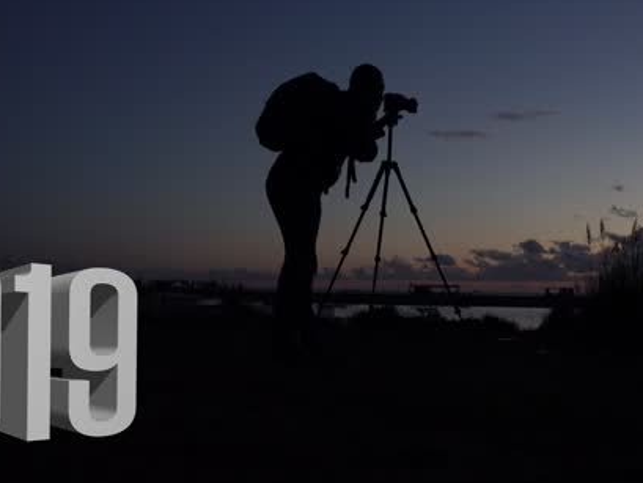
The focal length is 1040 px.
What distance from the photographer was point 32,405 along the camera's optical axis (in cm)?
477

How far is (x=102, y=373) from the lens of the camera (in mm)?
5238

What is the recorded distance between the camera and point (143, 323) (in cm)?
1405

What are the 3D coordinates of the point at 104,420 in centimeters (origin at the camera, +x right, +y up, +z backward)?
(-102, -84, -492)

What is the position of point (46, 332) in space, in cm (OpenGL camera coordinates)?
(-126, -42, -478)

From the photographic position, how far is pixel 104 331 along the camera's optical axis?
5.39m

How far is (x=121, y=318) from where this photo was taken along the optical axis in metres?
5.03

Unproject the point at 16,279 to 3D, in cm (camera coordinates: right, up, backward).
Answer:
(-139, -17, -473)

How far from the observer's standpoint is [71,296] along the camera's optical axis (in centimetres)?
484

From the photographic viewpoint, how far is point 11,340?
5.12m

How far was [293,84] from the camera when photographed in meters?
7.53

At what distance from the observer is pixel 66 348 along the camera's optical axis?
4.92 m
